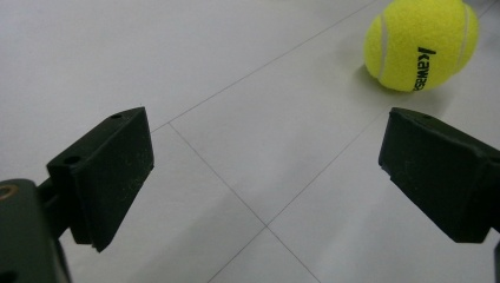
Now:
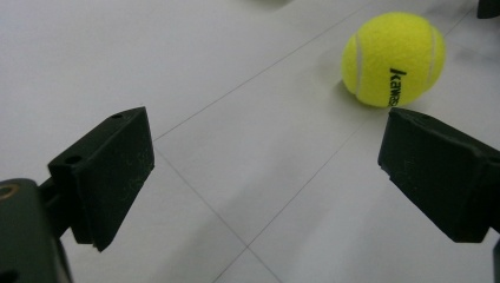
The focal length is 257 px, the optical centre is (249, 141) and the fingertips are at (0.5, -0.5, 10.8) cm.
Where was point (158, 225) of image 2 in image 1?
[176, 202]
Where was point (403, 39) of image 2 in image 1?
[434, 16]
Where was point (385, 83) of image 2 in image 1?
[411, 63]
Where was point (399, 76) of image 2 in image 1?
[427, 55]
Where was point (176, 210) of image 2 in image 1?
[193, 187]
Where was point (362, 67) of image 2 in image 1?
[387, 47]
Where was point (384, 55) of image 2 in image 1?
[412, 33]
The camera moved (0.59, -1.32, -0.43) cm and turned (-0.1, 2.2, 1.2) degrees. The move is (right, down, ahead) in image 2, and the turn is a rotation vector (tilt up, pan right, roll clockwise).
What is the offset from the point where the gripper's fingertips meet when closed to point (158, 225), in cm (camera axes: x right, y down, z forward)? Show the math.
In image 1: (176, 202)
Lens distortion: small
Without the rotation = (176, 202) rotated by (0.1, -2.2, -1.2) degrees = (167, 204)
Shift in y = 204 - 225 = -21 px
Pixels from centre = 204 - 141 = 63 px
Depth = (focal length * move down - pixels from centre * move ahead) / shift = (257 * (-1.32) - 63 * (-0.43)) / (-21) = (-339.24 - (-27.09)) / (-21) = -312.15 / (-21) = 14.9 cm
Right of the camera = (x - centre x) * depth / focal length = (158 - 249) * 14.9 / 257 = -5.3 cm
Down from the camera = (y - centre y) * depth / focal length = (225 - 141) * 14.9 / 257 = 4.9 cm
From the fingertips = (right, down, depth) - fingertips = (-5.3, 4.9, 14.9) - (0.5, -0.5, 10.8) = (-5.8, 5.4, 4.1) cm
Between the fingers? no
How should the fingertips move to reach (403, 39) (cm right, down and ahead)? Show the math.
In image 1: (434, 16)
Lens distortion: small
Without the rotation = (434, 16) rotated by (0.1, -2.2, -1.2) degrees = (417, 15)
Shift in y = 15 - 39 = -24 px
Pixels from centre = 15 - 141 = -126 px
Depth = (focal length * move down - pixels from centre * move ahead) / shift = (257 * (-1.32) - (-126) * (-0.43)) / (-24) = (-339.24 - 54.18) / (-24) = -393.42 / (-24) = 16.4 cm
Right of the camera = (x - centre x) * depth / focal length = (403 - 249) * 16.4 / 257 = 9.8 cm
Down from the camera = (y - centre y) * depth / focal length = (39 - 141) * 16.4 / 257 = -6.5 cm
From the fingertips = (right, down, depth) - fingertips = (9.8, -6.5, 16.4) - (0.5, -0.5, 10.8) = (9.3, -6.0, 5.6) cm
Between the fingers? no
